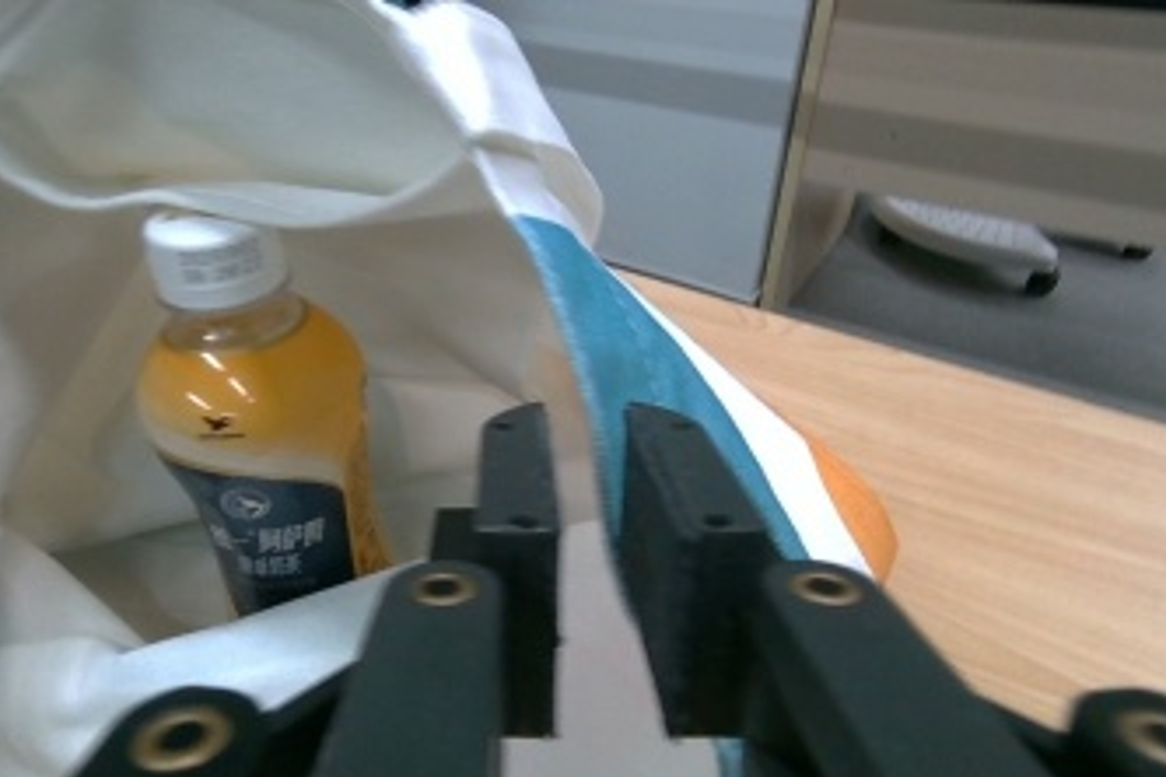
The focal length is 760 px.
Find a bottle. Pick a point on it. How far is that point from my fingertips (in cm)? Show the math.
Where the fingertips would meet: pixel (580, 463), depth ≈ 11.2 cm
Bottle: pixel (253, 421), depth ≈ 18.5 cm
Forward = object depth - fingertip depth = 18.5 - 11.2 = 7.3 cm
Right of the fingertips ≈ -7.4 cm
Down from the fingertips ≈ -0.6 cm
Distance = √(forward² + right² + down²) = √(7.3² + (-7.4)² + (-0.6)²) = 10.4 cm
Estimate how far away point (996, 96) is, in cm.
112.7
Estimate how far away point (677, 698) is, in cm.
8.0
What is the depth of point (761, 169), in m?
1.343
